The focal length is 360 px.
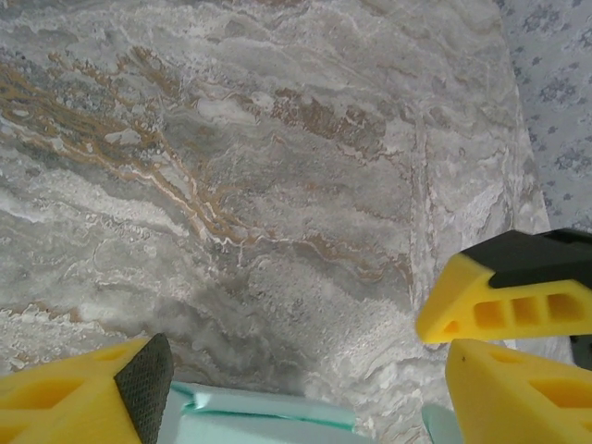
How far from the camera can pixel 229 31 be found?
22.7cm

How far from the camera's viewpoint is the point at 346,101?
29.1cm

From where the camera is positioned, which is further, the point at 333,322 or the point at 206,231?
the point at 333,322

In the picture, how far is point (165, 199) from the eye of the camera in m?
0.190

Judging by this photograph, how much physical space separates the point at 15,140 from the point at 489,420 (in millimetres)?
193

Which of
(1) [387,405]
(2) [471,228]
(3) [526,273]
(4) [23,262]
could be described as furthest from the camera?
(2) [471,228]

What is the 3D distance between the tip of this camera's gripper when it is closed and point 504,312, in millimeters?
83

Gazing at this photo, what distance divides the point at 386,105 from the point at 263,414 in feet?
0.877

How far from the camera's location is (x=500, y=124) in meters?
0.490

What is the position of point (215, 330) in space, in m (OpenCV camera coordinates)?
(-0.046, 0.059, 0.199)

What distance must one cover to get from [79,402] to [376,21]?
362mm

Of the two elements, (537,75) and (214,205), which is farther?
(537,75)

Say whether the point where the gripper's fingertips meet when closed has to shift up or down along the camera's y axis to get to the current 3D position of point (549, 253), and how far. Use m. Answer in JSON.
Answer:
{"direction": "up", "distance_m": 0.024}

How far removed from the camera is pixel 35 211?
0.504 feet

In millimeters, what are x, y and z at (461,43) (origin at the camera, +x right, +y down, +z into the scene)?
(197, -219, 441)

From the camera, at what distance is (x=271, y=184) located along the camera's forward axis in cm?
23.5

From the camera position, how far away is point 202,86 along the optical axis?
0.211 meters

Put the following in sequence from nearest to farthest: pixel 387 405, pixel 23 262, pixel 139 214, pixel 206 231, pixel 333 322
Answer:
pixel 23 262
pixel 139 214
pixel 206 231
pixel 333 322
pixel 387 405

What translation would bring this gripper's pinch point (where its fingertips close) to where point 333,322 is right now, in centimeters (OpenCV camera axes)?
(2.2, 3.5, 16.2)

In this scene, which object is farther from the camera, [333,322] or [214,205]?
[333,322]

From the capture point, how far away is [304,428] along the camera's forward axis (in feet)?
0.545

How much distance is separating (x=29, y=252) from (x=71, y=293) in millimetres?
24

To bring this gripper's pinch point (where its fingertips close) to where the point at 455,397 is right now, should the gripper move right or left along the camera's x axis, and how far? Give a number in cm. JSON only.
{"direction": "right", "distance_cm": 3.7}

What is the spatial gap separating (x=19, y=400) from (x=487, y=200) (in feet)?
1.520

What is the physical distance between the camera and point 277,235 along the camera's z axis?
9.16 inches

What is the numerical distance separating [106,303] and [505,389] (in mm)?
163

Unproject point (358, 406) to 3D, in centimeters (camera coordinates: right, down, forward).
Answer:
(4.2, 13.3, 26.0)
